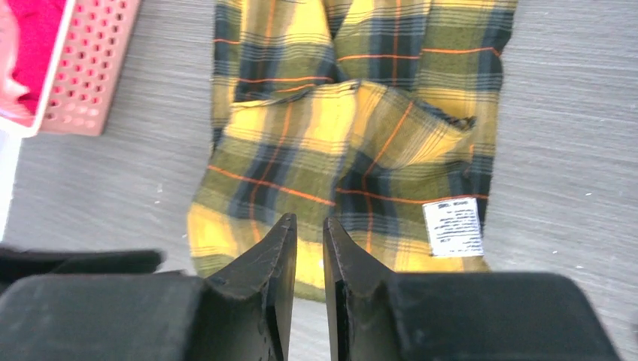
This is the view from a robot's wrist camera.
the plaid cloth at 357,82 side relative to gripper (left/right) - Right
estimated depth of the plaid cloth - 10.1 inches
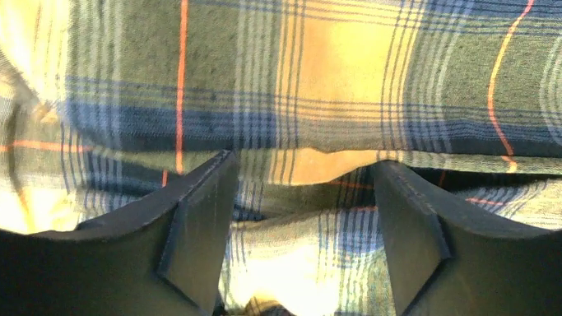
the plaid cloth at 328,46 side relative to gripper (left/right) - Right
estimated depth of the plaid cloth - 5.6 inches
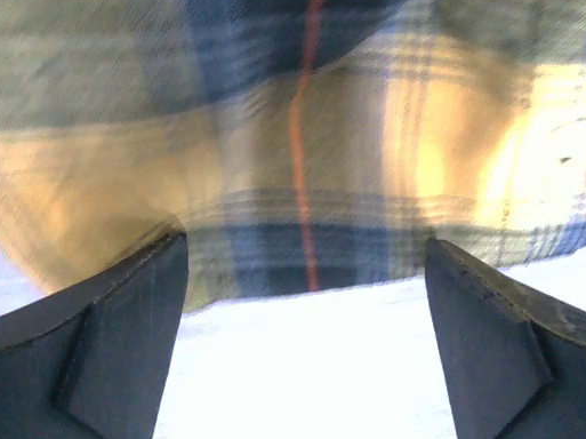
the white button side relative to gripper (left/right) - Right
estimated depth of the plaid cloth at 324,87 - 4.8 inches
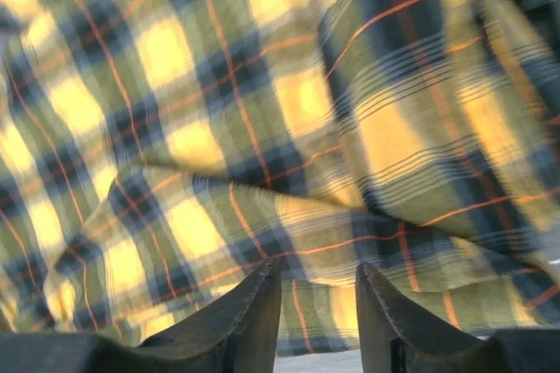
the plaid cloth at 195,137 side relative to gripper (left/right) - Left
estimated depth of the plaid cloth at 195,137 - 14.5 inches
